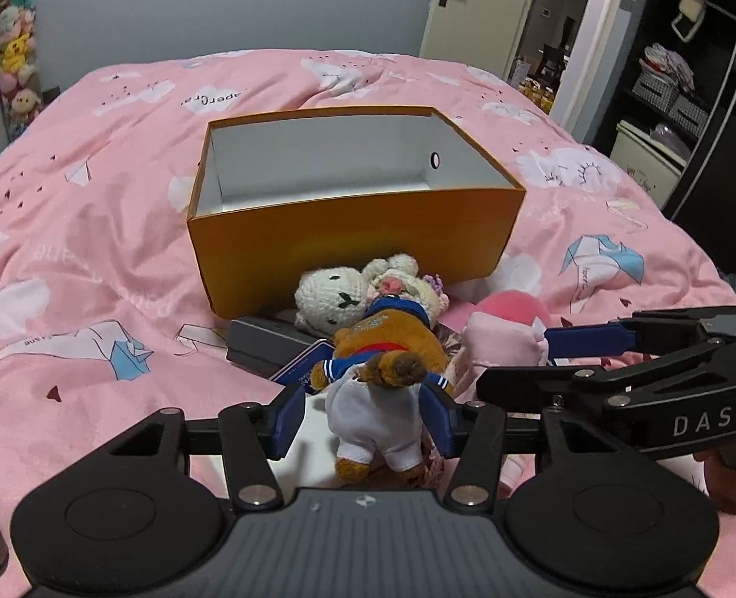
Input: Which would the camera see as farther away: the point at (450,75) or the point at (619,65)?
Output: the point at (619,65)
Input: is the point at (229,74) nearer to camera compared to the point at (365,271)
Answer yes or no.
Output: no
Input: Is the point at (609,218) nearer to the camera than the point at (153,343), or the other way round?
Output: the point at (153,343)
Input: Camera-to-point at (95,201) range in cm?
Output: 30.0cm
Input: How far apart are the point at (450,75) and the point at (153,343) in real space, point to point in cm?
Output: 141.6cm
